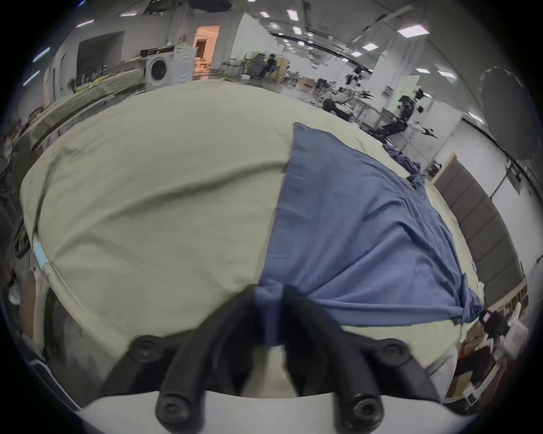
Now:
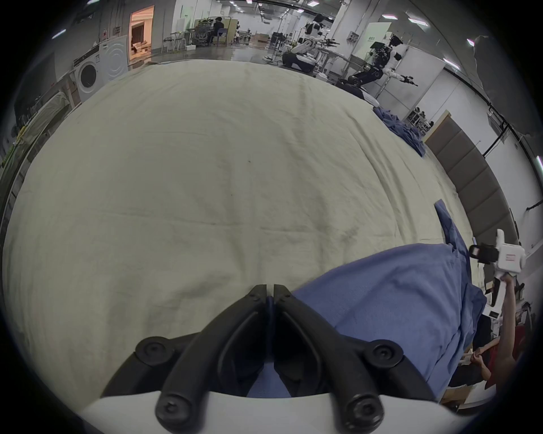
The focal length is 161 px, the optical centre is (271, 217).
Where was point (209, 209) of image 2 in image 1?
[285, 133]
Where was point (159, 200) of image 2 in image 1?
[264, 125]
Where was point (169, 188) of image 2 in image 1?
[269, 124]
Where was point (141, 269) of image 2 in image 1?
[256, 133]
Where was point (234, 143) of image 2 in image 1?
[294, 125]
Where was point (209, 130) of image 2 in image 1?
[282, 118]
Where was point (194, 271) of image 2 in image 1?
[278, 139]
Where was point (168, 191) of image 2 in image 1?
[268, 125]
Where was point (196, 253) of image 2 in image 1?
[279, 137]
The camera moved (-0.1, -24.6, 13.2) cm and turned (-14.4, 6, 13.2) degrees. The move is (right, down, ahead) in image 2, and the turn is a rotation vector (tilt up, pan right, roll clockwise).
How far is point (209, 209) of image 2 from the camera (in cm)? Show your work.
Same point in image 1: (285, 133)
Lens distortion: too large to triangulate
Estimated depth ≈ 12.6 cm
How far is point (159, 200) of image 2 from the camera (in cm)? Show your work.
Same point in image 1: (264, 125)
Lens distortion: too large to triangulate
Estimated depth ≈ 11.7 cm
